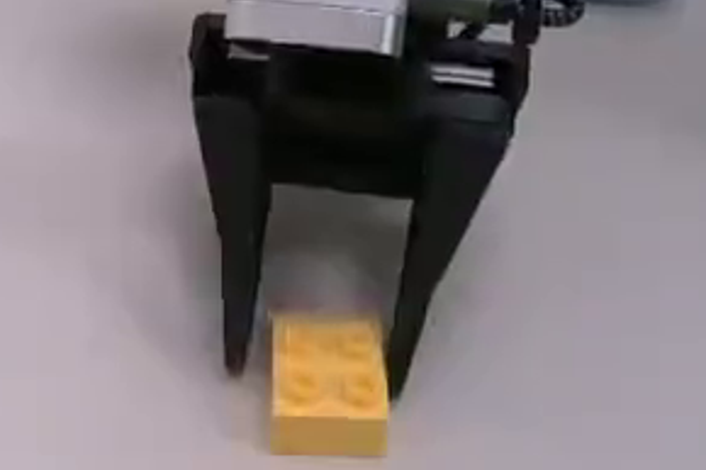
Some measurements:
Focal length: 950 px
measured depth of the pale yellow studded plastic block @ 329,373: 10.8 in.
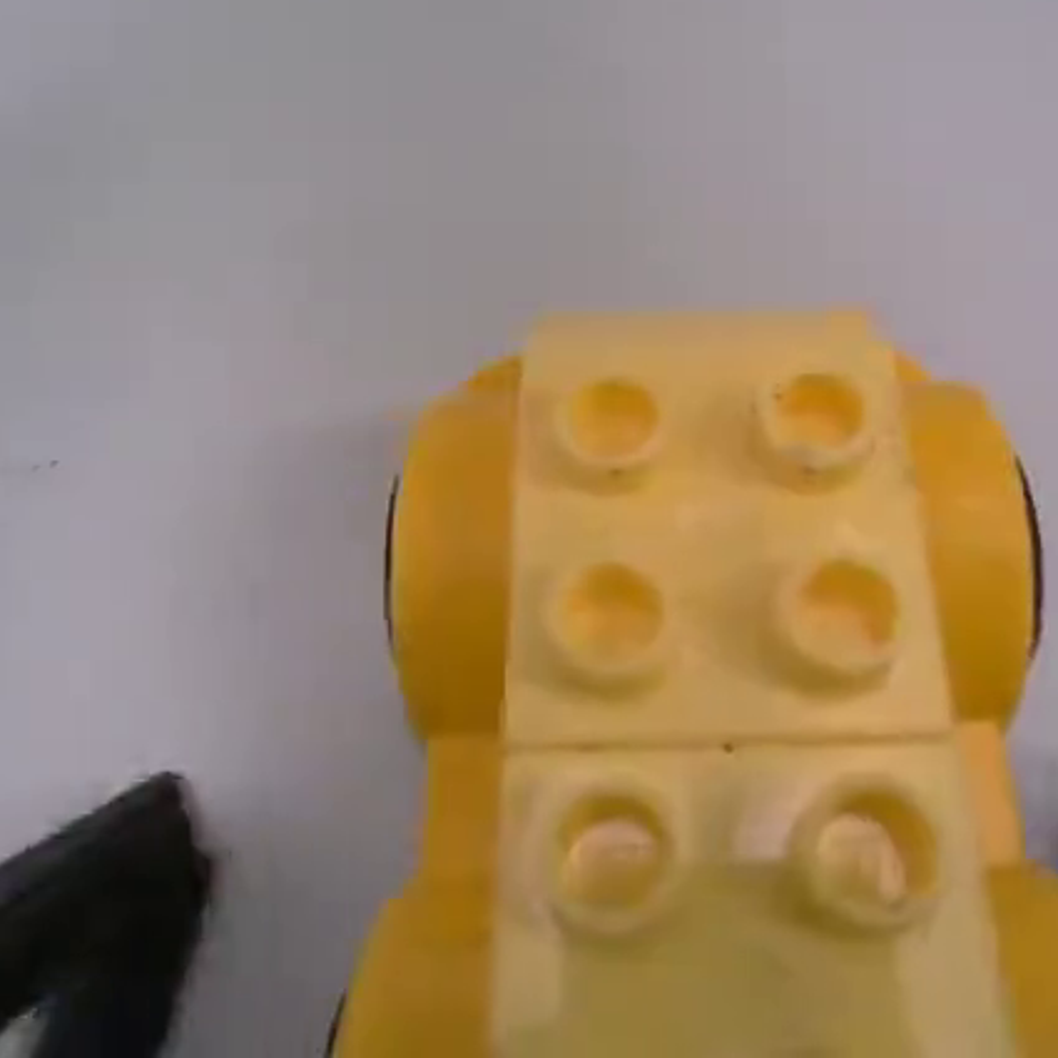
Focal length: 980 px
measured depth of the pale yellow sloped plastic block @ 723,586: 2.8 in.
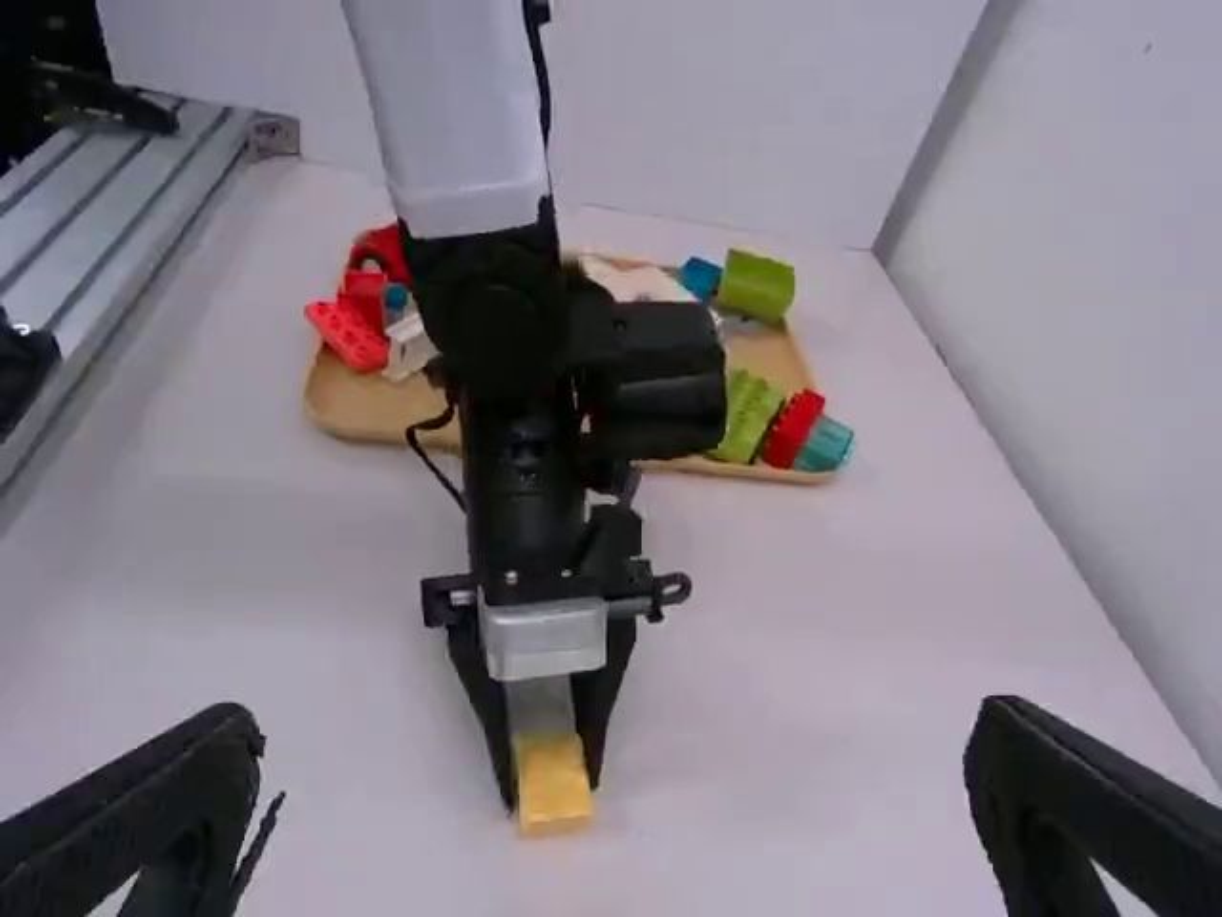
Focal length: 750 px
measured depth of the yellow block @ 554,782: 13.0 in.
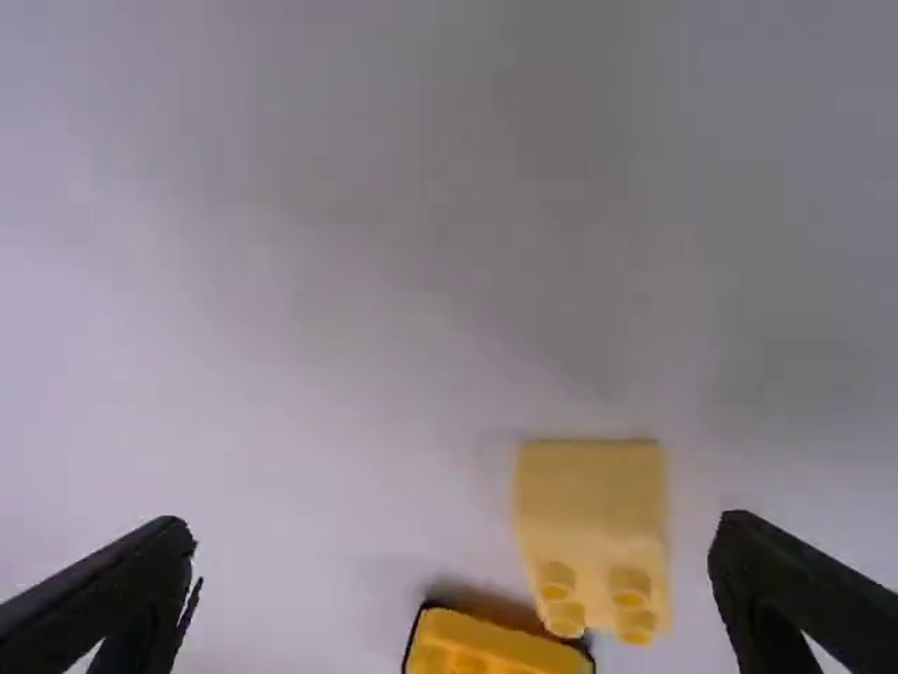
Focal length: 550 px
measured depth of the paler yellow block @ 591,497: 4.7 in.
